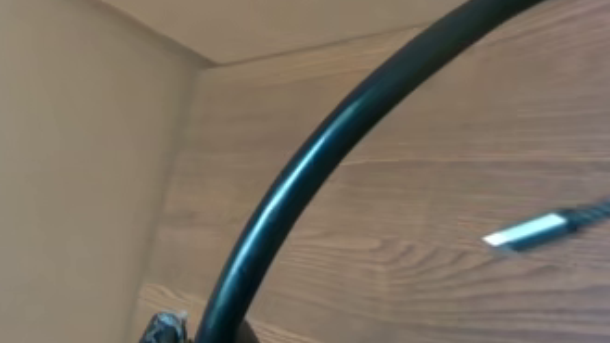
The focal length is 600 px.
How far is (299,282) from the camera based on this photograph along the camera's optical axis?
0.743 metres

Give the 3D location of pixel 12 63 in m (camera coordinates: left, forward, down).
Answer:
(0.446, 0.854, -0.163)

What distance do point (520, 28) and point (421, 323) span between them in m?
0.310

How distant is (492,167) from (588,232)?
10.7 cm

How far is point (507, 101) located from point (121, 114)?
62.3 cm

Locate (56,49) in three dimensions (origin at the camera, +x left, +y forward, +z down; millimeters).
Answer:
(395, 902, -194)

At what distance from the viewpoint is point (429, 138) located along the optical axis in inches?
26.54

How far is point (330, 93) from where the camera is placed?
806 millimetres

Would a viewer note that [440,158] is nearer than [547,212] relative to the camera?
No

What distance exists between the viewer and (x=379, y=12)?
0.719 metres

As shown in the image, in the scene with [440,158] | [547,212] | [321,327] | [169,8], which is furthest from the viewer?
[169,8]

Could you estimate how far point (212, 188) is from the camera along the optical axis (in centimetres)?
93.4

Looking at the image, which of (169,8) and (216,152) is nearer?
(169,8)

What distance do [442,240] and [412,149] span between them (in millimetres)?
110

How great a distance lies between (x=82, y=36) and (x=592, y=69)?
2.377 feet

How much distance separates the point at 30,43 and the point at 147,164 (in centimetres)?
28.1

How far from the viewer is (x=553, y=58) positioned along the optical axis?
60.0 centimetres

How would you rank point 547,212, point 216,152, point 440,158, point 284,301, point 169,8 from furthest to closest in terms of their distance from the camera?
point 216,152, point 169,8, point 284,301, point 440,158, point 547,212

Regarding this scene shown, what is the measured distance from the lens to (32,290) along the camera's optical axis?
88.5 centimetres

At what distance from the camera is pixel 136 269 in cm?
100.7

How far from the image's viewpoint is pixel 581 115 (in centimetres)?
56.6

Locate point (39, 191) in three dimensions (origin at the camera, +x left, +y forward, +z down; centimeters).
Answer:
(41.1, 88.9, 3.3)

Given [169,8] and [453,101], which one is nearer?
[453,101]
